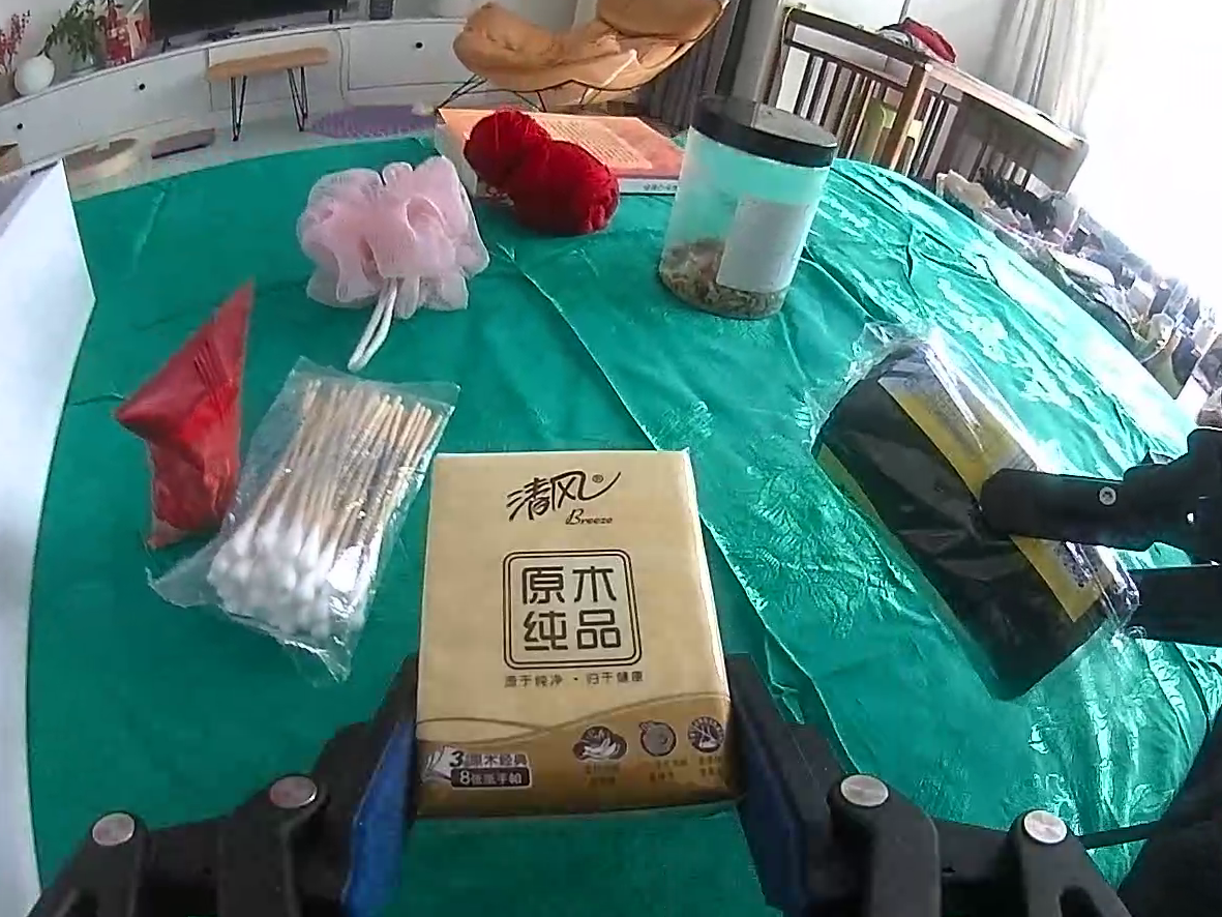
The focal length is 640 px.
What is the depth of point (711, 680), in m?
0.102
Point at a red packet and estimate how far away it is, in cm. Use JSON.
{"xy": [183, 408], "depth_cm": 12.7}
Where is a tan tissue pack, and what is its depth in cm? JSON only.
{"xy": [574, 674], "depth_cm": 10.2}
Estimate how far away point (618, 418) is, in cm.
28.1
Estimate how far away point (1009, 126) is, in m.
2.198
